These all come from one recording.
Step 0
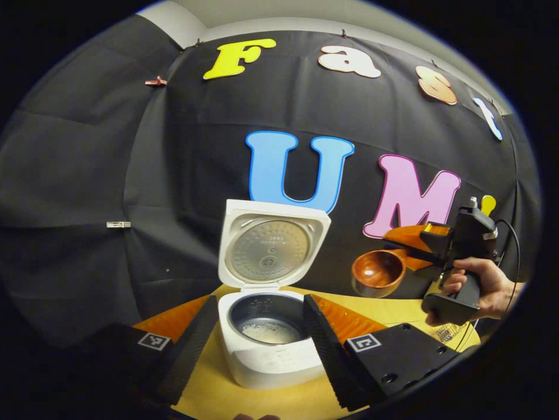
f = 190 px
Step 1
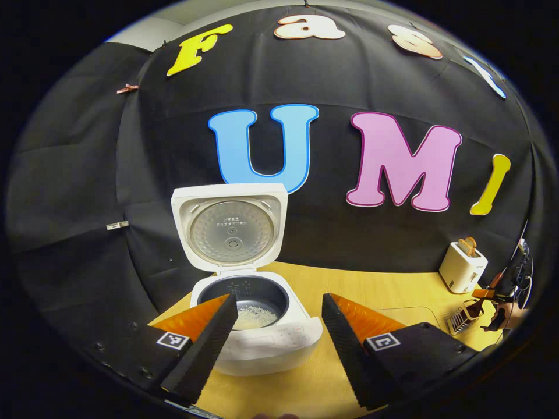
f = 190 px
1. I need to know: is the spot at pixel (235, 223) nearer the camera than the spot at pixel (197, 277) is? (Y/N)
Y
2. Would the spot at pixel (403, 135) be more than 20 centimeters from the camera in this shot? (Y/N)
Y
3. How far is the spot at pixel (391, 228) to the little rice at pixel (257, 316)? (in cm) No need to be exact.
50
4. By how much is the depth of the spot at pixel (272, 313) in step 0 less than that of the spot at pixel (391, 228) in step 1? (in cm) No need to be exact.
8
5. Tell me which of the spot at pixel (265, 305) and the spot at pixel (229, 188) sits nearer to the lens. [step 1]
spot at pixel (229, 188)
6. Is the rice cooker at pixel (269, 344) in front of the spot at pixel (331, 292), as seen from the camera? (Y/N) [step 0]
Y
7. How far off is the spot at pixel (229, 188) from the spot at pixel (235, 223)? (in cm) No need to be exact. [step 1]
9
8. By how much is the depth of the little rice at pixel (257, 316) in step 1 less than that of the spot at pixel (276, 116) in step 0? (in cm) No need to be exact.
12
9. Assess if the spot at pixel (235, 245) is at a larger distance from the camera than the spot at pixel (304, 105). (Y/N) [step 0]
N
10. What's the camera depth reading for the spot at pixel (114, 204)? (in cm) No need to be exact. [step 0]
50
